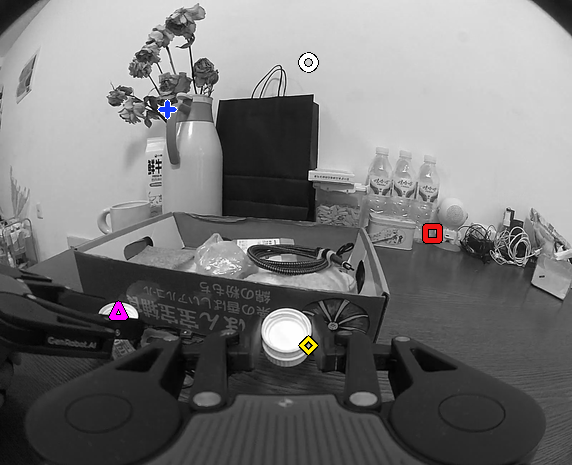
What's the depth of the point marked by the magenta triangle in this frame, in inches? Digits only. 8.5
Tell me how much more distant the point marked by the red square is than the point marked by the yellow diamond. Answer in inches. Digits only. 19.8
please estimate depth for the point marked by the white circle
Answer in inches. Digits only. 22.7
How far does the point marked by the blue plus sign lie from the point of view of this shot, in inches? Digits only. 21.0
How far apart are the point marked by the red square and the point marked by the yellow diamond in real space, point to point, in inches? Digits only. 25.0
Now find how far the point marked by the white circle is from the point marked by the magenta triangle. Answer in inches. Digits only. 28.2
